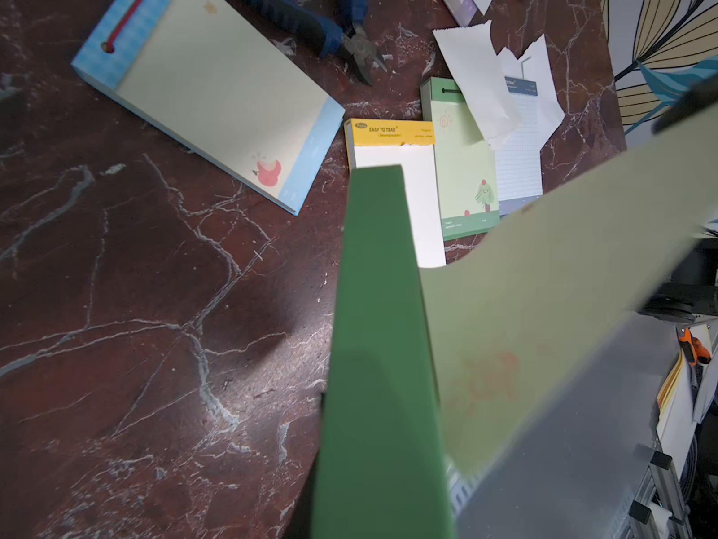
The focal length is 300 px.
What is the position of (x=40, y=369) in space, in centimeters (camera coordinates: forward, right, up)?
(17.6, -18.5, -5.4)

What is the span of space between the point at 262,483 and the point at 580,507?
53.3 cm

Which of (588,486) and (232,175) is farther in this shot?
(588,486)

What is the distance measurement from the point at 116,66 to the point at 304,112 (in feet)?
0.376

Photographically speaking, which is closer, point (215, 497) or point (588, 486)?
point (215, 497)

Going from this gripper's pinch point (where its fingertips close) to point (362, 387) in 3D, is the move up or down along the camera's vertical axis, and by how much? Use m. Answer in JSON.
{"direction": "up", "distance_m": 0.032}

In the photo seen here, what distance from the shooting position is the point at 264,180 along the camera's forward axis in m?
0.221

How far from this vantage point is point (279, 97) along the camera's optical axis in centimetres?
22.5

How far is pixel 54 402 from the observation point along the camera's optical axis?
7.08 inches

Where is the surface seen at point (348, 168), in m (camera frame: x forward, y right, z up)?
(0.269, -0.009, 0.084)

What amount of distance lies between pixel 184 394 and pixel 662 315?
1.640 ft

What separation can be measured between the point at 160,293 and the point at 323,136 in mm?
160

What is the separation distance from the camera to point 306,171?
23.6cm

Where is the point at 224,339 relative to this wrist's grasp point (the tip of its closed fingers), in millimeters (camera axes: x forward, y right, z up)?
(129, -100, 2)

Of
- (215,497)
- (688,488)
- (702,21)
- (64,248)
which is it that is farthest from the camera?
(688,488)

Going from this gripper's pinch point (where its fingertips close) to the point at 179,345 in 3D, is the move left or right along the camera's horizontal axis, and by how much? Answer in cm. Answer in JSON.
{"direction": "left", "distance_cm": 12.5}

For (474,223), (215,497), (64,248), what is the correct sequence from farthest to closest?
1. (474,223)
2. (215,497)
3. (64,248)

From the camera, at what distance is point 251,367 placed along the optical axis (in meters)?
0.234

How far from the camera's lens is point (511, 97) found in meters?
0.348

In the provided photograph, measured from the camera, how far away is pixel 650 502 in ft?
2.044

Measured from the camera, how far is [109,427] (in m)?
0.193

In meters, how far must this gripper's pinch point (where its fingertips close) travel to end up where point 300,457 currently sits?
0.195

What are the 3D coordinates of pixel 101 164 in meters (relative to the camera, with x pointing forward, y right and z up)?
(0.187, -0.159, 0.061)

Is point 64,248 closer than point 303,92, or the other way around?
point 64,248

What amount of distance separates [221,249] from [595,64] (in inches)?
23.99

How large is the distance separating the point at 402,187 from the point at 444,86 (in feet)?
0.851

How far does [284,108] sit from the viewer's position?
227 mm
